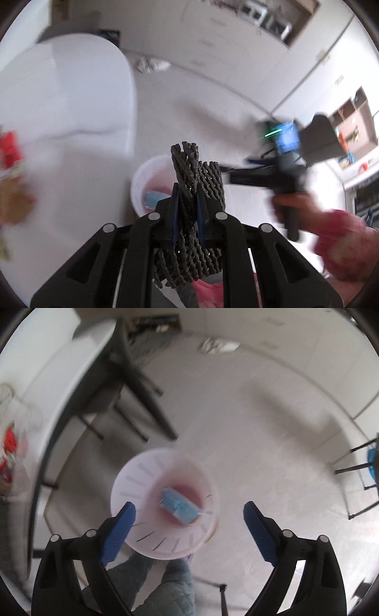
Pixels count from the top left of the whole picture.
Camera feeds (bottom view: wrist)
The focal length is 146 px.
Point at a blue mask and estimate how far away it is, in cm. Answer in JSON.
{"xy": [179, 505], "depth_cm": 45.6}
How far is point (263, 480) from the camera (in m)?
0.779
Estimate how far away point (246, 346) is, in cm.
113.1
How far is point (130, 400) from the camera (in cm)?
110.3
